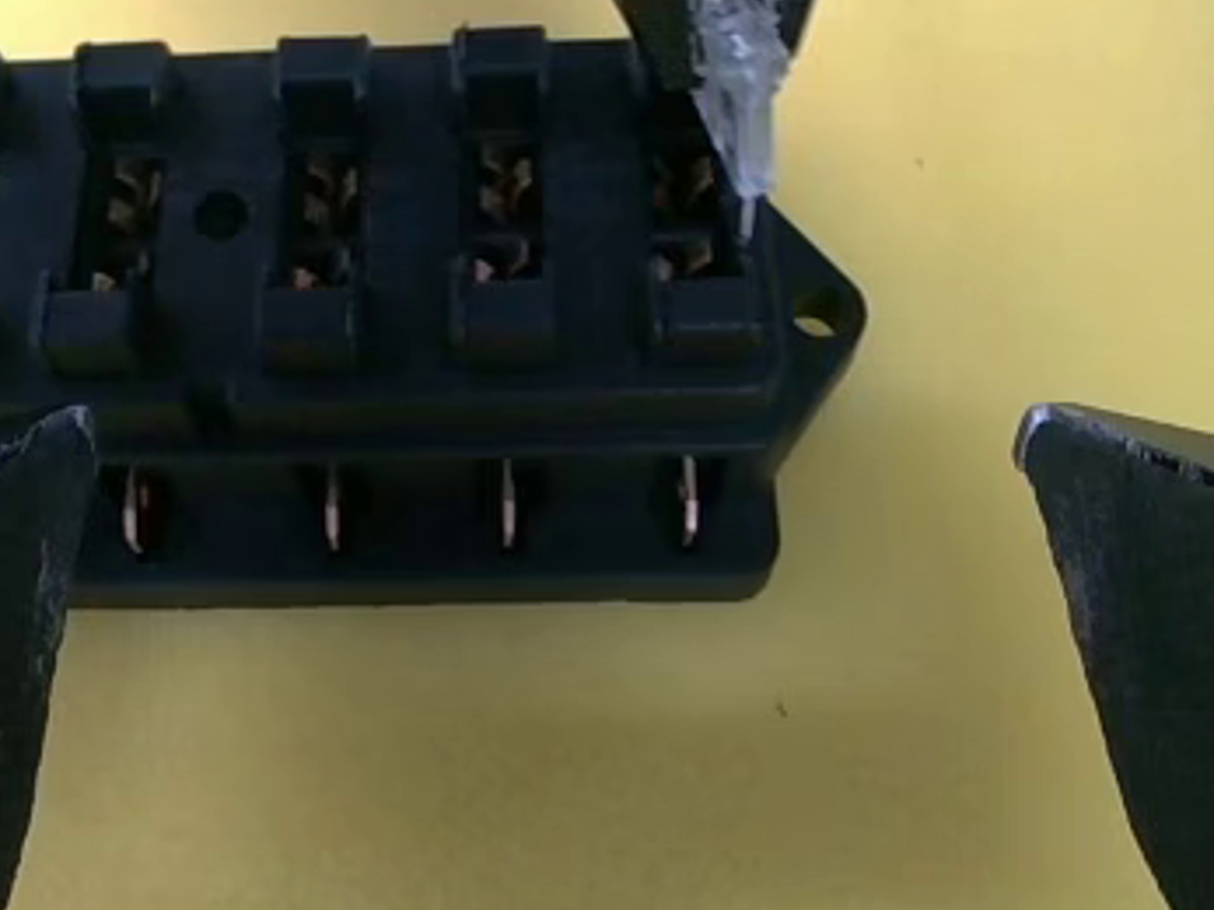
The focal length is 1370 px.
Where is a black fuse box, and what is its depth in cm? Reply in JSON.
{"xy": [418, 327], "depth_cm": 10.7}
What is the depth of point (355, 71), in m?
0.112
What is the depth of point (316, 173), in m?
0.116
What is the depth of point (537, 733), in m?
0.114
